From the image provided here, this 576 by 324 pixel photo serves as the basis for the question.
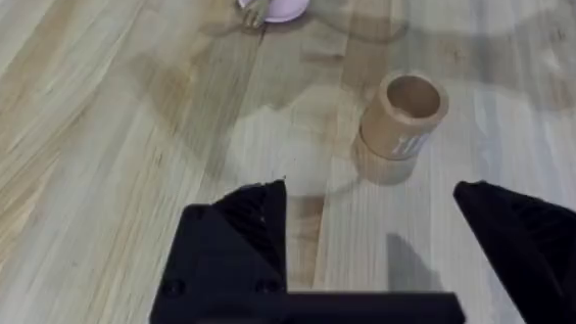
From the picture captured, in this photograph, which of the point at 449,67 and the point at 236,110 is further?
the point at 449,67

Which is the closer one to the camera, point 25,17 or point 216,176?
point 216,176

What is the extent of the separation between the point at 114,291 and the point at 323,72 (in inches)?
10.72

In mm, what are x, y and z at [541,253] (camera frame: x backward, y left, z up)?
(-128, -87, -32)

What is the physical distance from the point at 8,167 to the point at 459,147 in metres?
0.40

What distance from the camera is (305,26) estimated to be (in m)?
0.41

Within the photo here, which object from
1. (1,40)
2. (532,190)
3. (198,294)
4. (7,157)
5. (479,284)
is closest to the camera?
(198,294)

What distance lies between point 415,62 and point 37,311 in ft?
1.32

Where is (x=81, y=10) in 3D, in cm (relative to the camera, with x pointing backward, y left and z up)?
(-39.9, 22.2, 16.2)

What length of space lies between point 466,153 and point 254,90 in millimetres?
210

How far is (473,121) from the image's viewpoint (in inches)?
14.48

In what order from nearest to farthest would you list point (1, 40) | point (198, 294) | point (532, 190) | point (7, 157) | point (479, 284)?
point (198, 294), point (479, 284), point (7, 157), point (532, 190), point (1, 40)

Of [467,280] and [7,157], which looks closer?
[467,280]

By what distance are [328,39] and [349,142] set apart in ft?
0.43

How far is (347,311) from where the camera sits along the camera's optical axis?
0.09m

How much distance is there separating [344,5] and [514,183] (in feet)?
0.86

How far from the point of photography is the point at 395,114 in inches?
11.61

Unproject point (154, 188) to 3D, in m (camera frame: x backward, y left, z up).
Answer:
(-0.312, 0.112, -0.022)

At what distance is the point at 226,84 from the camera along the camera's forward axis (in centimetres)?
36.8

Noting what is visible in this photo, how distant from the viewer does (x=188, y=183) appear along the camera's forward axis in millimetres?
316

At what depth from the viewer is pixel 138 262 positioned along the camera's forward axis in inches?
11.16

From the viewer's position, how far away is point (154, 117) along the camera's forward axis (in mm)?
344

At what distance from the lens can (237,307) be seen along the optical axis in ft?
0.33
